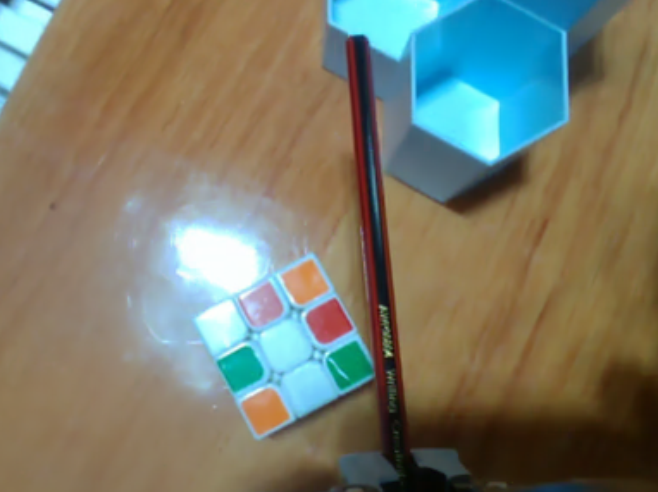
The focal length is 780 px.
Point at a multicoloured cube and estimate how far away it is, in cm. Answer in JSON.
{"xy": [286, 346], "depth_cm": 29.9}
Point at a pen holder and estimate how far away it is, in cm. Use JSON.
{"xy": [488, 73], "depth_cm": 33.8}
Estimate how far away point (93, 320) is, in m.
0.357
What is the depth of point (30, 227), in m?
0.360
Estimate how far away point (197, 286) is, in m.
0.357
